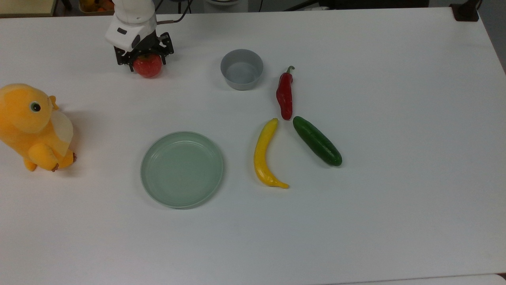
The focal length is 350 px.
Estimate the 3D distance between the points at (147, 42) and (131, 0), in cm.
14.9
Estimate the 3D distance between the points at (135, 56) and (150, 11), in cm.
16.7
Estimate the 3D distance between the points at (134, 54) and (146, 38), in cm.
8.5
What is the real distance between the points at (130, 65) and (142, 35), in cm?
16.8
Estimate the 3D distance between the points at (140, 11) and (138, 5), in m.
0.02
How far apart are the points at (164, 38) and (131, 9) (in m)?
0.18
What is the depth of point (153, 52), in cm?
92.7
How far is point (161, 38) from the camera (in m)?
0.92
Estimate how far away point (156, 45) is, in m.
0.92
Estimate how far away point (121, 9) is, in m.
0.75
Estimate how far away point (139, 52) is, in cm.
90.5
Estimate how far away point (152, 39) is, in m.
0.86
